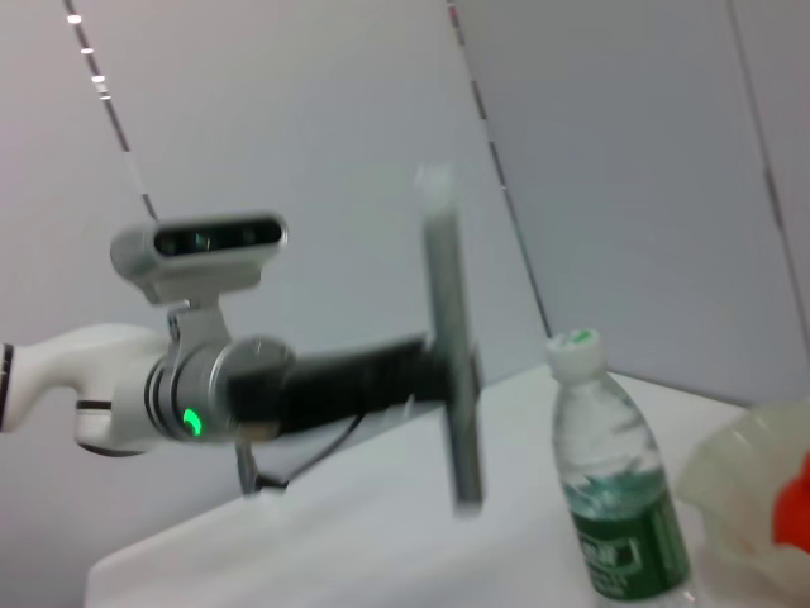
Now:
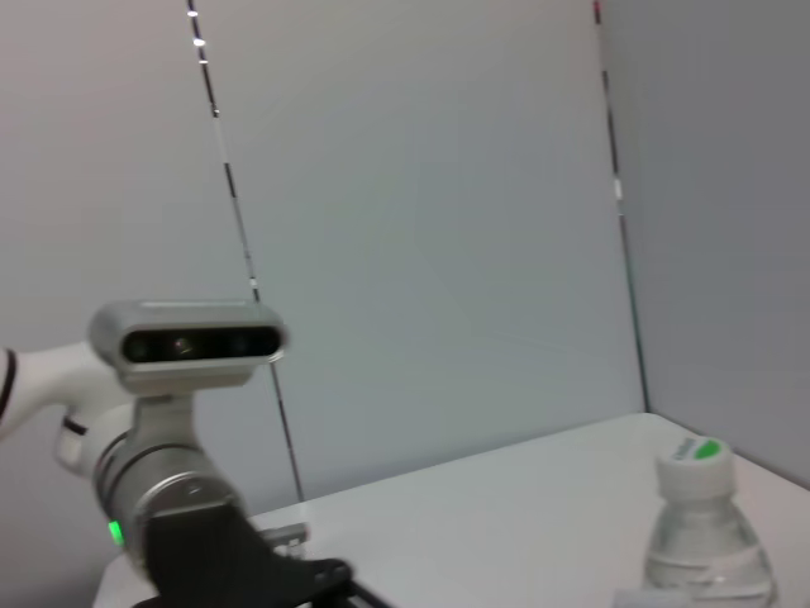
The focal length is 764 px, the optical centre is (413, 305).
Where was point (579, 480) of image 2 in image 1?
[501, 422]
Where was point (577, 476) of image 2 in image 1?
[499, 420]
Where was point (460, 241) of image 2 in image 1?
[367, 228]
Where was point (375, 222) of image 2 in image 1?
[287, 220]
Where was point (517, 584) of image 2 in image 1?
[458, 509]
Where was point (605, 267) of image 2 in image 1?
[498, 236]
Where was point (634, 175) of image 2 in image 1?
[511, 151]
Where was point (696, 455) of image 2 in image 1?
[574, 341]
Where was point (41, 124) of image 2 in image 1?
out of view
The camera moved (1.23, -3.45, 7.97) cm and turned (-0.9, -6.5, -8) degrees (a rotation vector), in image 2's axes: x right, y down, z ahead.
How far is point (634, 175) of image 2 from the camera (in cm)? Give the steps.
In image 1: (511, 151)
Lens distortion: small
Without the rotation = (511, 151) rotated by (0.9, 6.5, 8) degrees = (623, 157)
Disparity in y = 157 − 175 = -18 px
Pixels from centre = 157 − 305 = -148 px
Depth = (focal length × move down − pixels from centre × move ahead) ÷ disparity = (764 × (-3.45) − (-148) × 7.97) ÷ (-18) = (-2635.8 − (-1179.56)) ÷ (-18) = -1456.24 ÷ (-18) = 80.9 cm
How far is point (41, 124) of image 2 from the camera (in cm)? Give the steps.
In image 1: out of view, so can't triangulate
Depth by eye ≈ 72.1 cm
